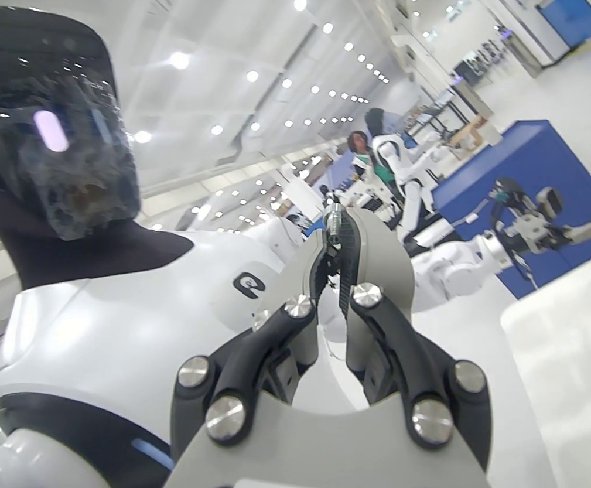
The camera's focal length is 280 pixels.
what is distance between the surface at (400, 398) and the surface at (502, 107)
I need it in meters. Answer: Best guess: 6.106 meters.
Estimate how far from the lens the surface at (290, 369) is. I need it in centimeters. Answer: That's 8.7 centimeters.
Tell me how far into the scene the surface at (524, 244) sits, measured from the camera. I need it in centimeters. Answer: Maybe 47.3 centimeters.
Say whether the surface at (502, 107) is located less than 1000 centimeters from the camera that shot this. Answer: Yes
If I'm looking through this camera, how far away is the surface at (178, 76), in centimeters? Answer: About 394.9 centimeters from the camera.
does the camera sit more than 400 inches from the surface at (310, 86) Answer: No
